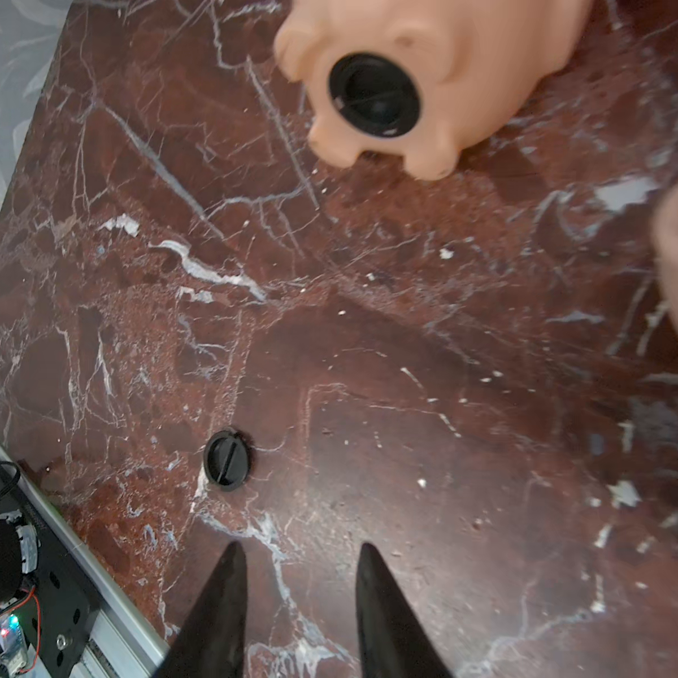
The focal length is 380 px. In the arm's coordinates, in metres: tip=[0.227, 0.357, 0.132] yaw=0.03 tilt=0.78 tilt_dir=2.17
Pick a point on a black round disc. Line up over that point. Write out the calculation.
Black round disc: pixel (372, 88)
Going straight down, the gripper lands at: (408, 481)
Error right in the image ~ 0.006 m, after correcting for the viewing angle (in raw pixels, the point is left of the landing spot)
Error up in the image ~ 0.165 m
Image right, in the arm's axes = (cos(yaw), sin(yaw)) = (cos(0.03), sin(0.03)) = (1.000, 0.030)
Image up, in the arm's axes = (-sin(yaw), cos(yaw)) = (-0.030, 1.000)
Move = error right * image right + error up * image up = 0.006 * (1.000, 0.030) + 0.165 * (-0.030, 1.000) = (0.001, 0.165) m
Goal = tip + move = (0.227, 0.357) + (0.001, 0.165) = (0.228, 0.522) m
Distance to move = sqrt(0.001**2 + 0.165**2) = 0.165 m
Lined up to begin with (within 0.02 m)? 0.165 >= 0.02, so no
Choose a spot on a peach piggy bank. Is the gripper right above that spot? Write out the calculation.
Peach piggy bank: pixel (420, 74)
Going straight down, the gripper lands at: (408, 481)
Error right in the image ~ 0.029 m
Error up in the image ~ 0.154 m
Image right, in the arm's axes = (cos(yaw), sin(yaw)) = (cos(0.03), sin(0.03)) = (1.000, 0.030)
Image up, in the arm's axes = (-sin(yaw), cos(yaw)) = (-0.030, 1.000)
Move = error right * image right + error up * image up = 0.029 * (1.000, 0.030) + 0.154 * (-0.030, 1.000) = (0.024, 0.155) m
Goal = tip + move = (0.227, 0.357) + (0.024, 0.155) = (0.251, 0.512) m
Distance to move = sqrt(0.024**2 + 0.155**2) = 0.157 m
Lined up (within 0.02 m)? 0.157 >= 0.02, so no
